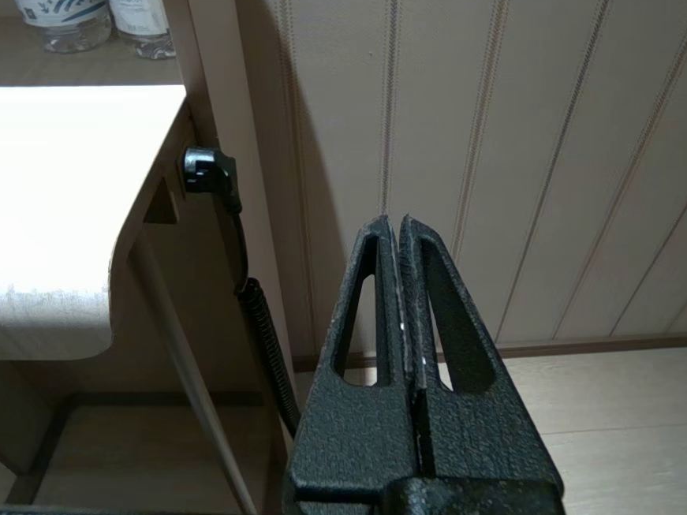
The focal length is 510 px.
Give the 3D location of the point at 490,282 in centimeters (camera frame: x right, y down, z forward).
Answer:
(25.5, 4.2, 88.1)

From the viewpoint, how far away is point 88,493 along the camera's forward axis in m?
0.92

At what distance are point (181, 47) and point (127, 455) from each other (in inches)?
33.24

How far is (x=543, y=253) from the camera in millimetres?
833

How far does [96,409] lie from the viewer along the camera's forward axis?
1024 mm

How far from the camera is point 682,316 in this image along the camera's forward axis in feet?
3.28

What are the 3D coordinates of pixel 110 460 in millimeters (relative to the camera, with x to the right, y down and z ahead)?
(-431, 377, 957)

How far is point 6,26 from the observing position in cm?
49.3

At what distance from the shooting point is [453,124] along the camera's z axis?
64.1cm

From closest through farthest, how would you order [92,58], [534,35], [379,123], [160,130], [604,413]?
1. [160,130]
2. [92,58]
3. [534,35]
4. [379,123]
5. [604,413]

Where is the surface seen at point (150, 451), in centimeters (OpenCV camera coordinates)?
(-36.1, 36.2, 96.5)

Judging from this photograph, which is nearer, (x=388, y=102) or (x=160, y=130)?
(x=160, y=130)

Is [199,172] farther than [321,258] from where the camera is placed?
No

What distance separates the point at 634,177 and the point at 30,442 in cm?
110.1

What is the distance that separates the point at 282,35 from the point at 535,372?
2.664 feet

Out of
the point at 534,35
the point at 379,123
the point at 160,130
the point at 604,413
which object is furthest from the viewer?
the point at 604,413

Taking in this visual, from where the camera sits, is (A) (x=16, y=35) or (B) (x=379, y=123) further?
(B) (x=379, y=123)

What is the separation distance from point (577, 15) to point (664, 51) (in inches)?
5.04

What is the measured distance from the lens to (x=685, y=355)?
103.2cm

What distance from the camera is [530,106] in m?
0.63

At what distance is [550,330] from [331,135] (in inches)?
24.88

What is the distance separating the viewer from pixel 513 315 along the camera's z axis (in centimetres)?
95.9

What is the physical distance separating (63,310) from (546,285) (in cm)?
80.1
